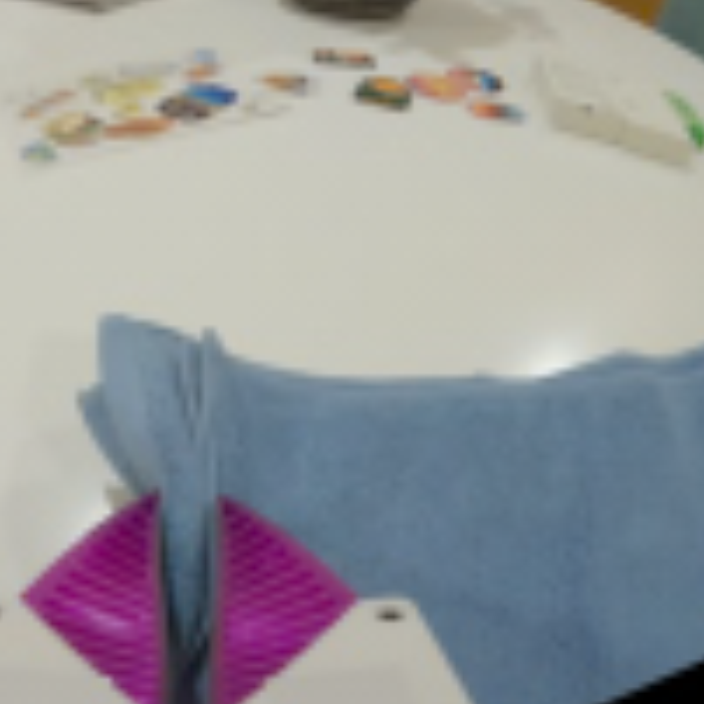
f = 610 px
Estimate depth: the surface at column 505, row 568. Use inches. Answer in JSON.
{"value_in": 8}
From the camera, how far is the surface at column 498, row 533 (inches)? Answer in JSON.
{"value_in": 9}
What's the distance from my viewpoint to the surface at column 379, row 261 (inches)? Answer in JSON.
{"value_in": 13}
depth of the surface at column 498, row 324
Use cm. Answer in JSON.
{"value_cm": 32}
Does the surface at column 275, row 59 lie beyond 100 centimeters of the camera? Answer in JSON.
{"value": false}
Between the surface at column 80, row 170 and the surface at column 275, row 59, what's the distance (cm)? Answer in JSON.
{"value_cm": 24}
